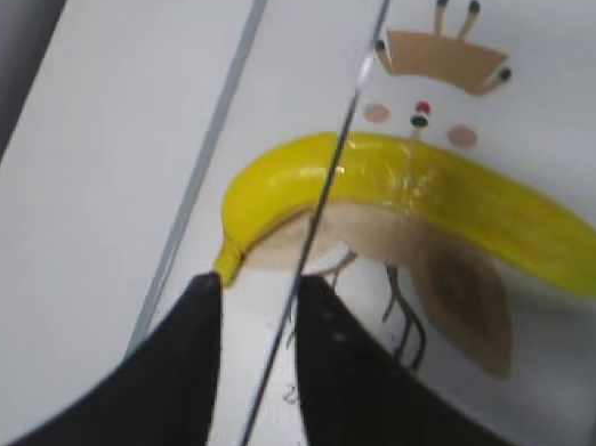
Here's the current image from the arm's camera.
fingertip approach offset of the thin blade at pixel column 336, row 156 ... 0.164 m
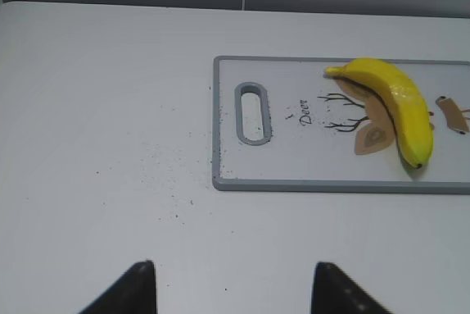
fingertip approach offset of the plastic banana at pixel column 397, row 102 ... 0.358 m
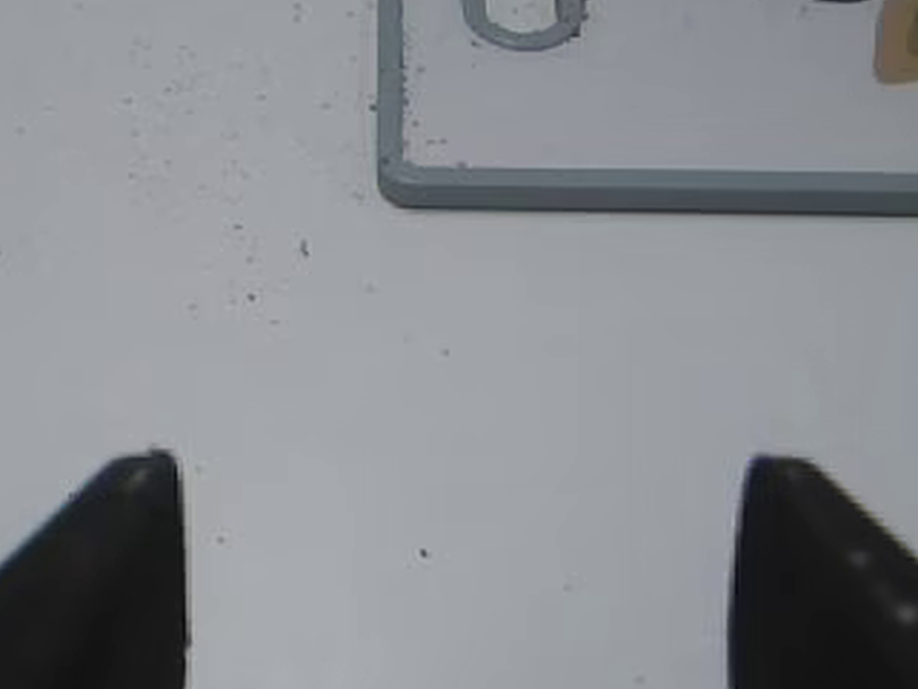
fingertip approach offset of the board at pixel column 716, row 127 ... 0.307 m
